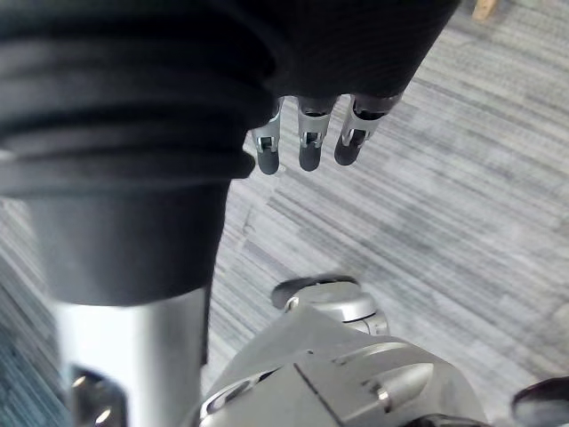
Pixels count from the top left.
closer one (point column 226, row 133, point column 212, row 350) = point column 226, row 133
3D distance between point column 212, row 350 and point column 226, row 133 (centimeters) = 74.3
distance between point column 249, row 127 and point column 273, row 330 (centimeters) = 21.2
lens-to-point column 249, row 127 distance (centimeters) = 6.3
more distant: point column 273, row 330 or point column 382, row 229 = point column 382, row 229
